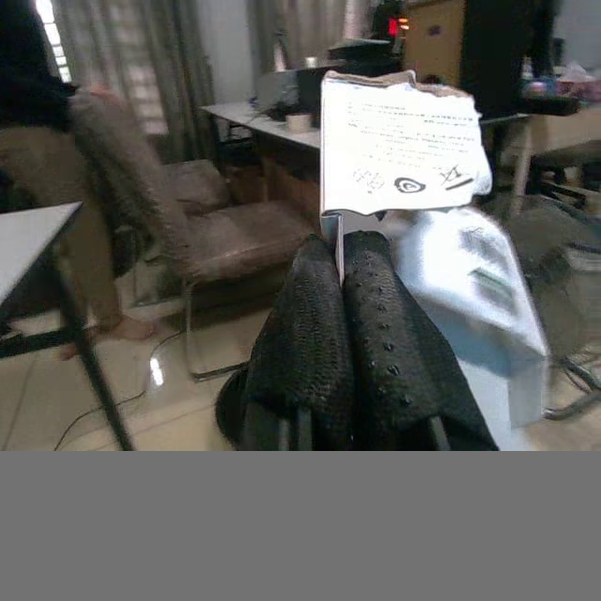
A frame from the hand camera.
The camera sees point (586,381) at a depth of forty-two inches.
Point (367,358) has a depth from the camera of two inches.
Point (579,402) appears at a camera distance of forty-one inches.
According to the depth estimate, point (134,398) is forty-four inches from the camera.
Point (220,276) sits forty inches from the camera.
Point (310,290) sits three inches from the camera.
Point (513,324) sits four inches from the camera.
